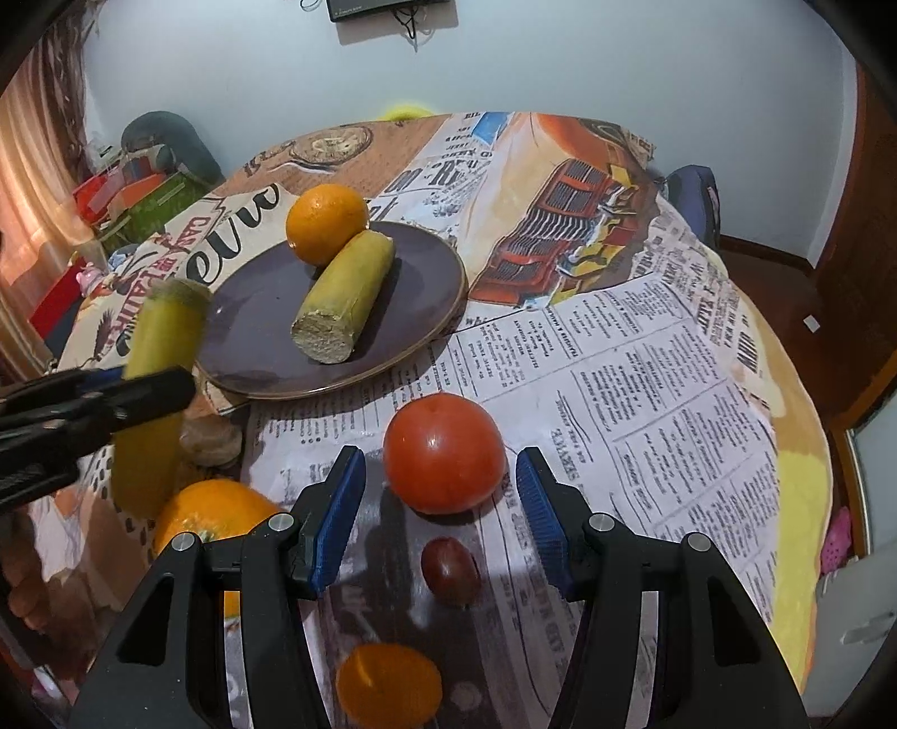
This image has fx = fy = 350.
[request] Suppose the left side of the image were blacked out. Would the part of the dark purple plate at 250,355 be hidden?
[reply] Yes.
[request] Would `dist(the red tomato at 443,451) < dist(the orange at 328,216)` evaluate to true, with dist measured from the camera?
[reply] Yes.
